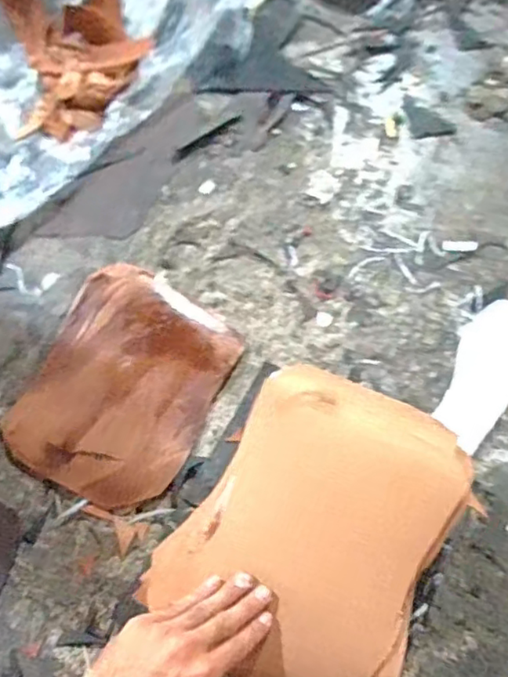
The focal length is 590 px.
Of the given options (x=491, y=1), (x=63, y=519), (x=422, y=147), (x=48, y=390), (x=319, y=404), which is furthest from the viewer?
(x=491, y=1)

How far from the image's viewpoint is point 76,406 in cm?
65.2

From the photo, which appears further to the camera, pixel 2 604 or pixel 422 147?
pixel 422 147

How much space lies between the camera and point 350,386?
54.6 cm

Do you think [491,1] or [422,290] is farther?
[491,1]

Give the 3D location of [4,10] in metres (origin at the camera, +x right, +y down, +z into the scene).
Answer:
(-0.352, -0.442, 0.897)

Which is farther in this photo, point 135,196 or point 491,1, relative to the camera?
point 491,1

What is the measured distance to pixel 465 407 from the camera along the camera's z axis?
691mm

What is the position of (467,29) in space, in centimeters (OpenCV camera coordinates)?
(29.0, -41.4, 95.9)

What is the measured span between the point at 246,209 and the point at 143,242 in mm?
139

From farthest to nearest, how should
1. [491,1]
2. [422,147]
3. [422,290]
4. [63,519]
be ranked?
[491,1] > [422,147] > [422,290] > [63,519]

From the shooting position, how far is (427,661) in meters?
0.562

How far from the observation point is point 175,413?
0.667m

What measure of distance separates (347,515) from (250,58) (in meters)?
0.664

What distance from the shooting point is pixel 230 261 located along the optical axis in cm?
77.1

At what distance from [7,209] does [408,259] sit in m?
0.518

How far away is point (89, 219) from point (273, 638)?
1.876ft

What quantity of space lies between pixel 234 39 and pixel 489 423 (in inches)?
23.09

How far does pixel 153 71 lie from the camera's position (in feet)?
2.818

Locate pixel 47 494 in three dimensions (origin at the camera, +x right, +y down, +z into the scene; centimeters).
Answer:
(-22.8, 17.2, 61.2)

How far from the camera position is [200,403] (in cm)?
67.9

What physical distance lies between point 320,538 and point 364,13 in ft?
2.533

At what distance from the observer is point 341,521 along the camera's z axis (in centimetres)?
49.7
